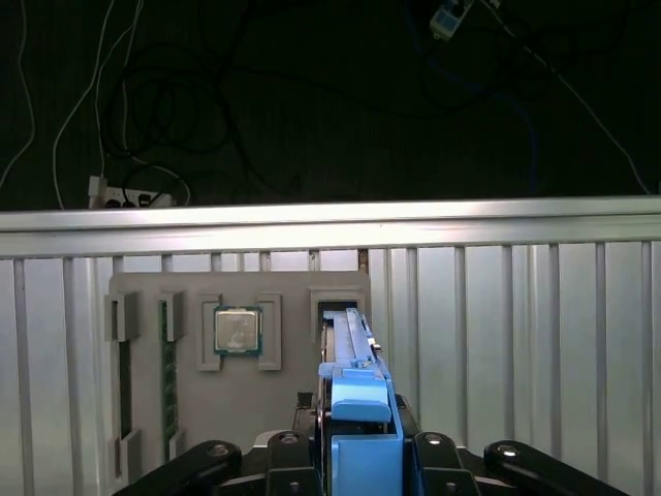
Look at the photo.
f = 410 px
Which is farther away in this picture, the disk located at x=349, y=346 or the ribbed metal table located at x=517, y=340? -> The ribbed metal table.
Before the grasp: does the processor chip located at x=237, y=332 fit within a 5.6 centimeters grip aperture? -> Yes.
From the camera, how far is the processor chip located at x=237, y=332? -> About 12.3 inches.
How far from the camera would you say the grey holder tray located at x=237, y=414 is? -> About 12.8 inches.
